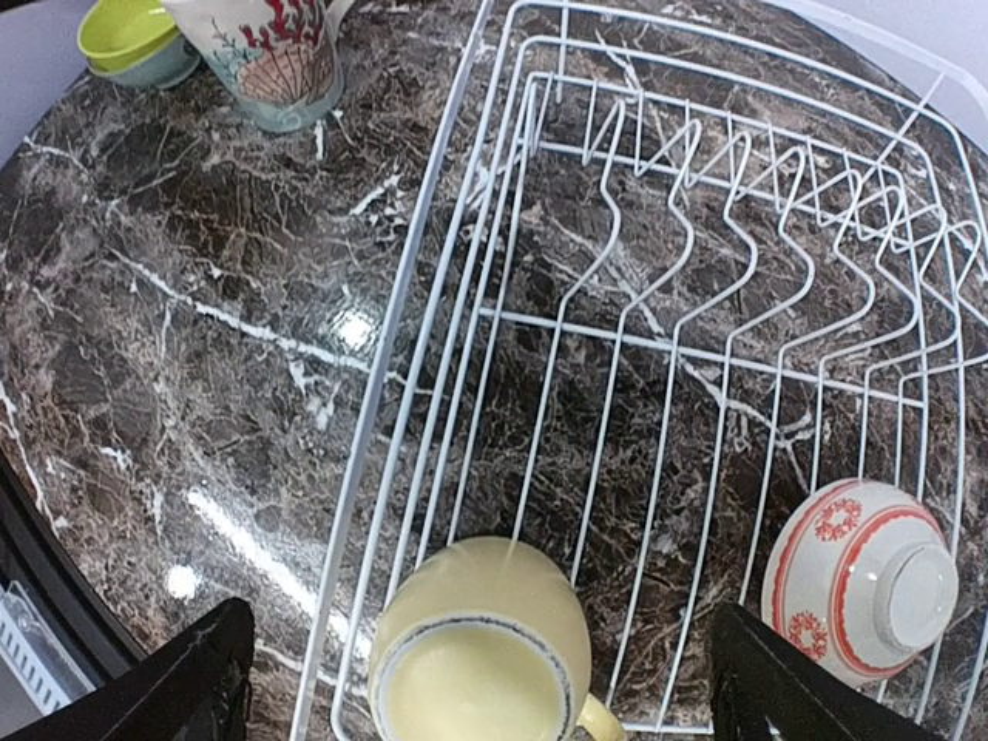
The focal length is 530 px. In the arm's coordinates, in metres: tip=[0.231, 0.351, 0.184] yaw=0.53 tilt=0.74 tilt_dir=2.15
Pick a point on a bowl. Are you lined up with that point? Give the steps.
Bowl: at (859, 590)
Spot straight below the gripper: (498, 569)
Error right in the image: about 0.157 m
Error up in the image: about -0.019 m
Image right, in the arm's axes = (cos(yaw), sin(yaw)) = (cos(0.53), sin(0.53)) = (0.863, 0.506)
Image up, in the arm's axes = (-sin(yaw), cos(yaw)) = (-0.506, 0.863)
Move = error right * image right + error up * image up = 0.157 * (0.863, 0.506) + (-0.019) * (-0.506, 0.863) = (0.145, 0.063) m
New position = tip + move = (0.231, 0.351) + (0.145, 0.063) = (0.376, 0.414) m
Distance to move = sqrt(0.145^2 + 0.063^2) = 0.158 m
Lined up (within 0.02 m)? 0.158 >= 0.02, so no
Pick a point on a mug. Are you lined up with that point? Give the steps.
Mug: at (269, 50)
Spot straight below the gripper: (498, 569)
Error right in the image: about -0.126 m
Error up in the image: about 0.276 m
Image right, in the arm's axes = (cos(yaw), sin(yaw)) = (cos(0.53), sin(0.53)) = (0.863, 0.506)
Image up, in the arm's axes = (-sin(yaw), cos(yaw)) = (-0.506, 0.863)
Move = error right * image right + error up * image up = -0.126 * (0.863, 0.506) + 0.276 * (-0.506, 0.863) = (-0.248, 0.174) m
New position = tip + move = (0.231, 0.351) + (-0.248, 0.174) = (-0.017, 0.525) m
Distance to move = sqrt((-0.248)^2 + 0.174^2) = 0.303 m
Lined up (within 0.02 m)? 0.303 >= 0.02, so no
